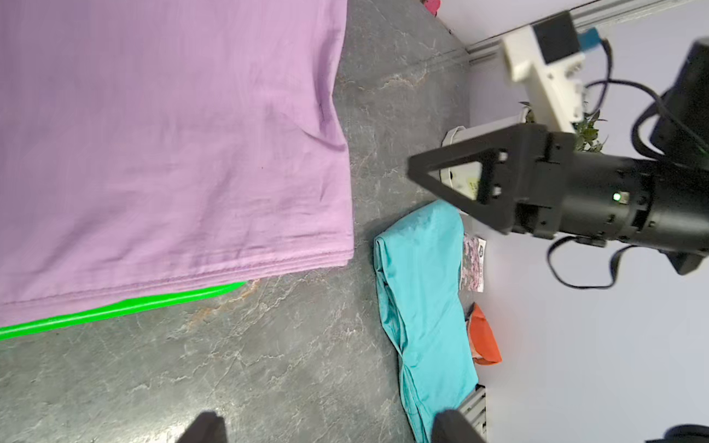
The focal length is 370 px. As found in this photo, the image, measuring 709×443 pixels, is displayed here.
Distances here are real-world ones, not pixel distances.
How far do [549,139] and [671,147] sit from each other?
75mm

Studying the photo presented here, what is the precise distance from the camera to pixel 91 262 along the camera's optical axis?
0.151 meters

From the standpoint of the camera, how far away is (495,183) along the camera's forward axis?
249mm

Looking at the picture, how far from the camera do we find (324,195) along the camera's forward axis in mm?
233

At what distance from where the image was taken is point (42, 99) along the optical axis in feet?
0.484

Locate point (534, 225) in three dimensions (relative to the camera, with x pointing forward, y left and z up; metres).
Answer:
(0.242, -0.111, -0.002)

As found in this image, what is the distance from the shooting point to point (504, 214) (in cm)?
24.6

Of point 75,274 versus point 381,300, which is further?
point 381,300

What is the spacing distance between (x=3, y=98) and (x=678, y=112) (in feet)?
1.150

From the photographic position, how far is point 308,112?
0.243m

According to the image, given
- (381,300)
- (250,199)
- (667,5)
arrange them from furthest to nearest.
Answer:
(667,5) → (381,300) → (250,199)

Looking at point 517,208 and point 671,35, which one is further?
point 671,35

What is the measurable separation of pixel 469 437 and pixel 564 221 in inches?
7.94

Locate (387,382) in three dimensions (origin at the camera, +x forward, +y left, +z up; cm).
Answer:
(53.9, -4.5, -21.8)

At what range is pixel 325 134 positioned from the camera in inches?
9.77

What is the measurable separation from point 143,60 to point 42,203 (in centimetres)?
8.0

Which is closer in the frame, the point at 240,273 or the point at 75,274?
the point at 75,274

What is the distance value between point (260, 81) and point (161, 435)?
0.260 m

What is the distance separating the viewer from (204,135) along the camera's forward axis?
193 mm

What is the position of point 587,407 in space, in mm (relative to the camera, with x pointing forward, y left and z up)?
(746, -439, -331)

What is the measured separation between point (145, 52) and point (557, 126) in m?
0.257

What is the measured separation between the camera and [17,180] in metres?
0.140

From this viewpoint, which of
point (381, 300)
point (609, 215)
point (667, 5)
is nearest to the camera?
point (609, 215)
